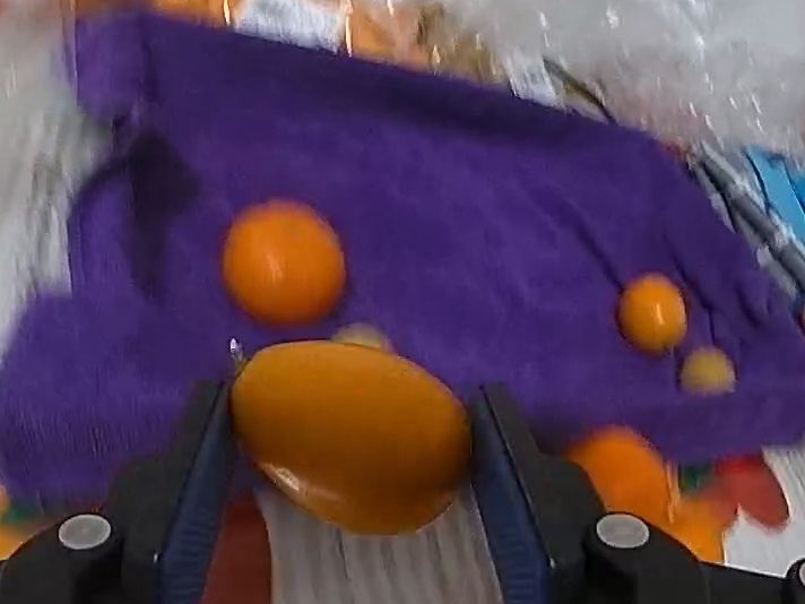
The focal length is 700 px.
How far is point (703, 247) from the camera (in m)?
0.36
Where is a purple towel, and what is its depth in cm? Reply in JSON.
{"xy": [420, 208], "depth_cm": 31.9}
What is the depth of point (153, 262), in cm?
21.7
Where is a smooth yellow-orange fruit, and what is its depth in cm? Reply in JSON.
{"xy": [349, 434], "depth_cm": 10.7}
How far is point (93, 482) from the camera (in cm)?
15.9
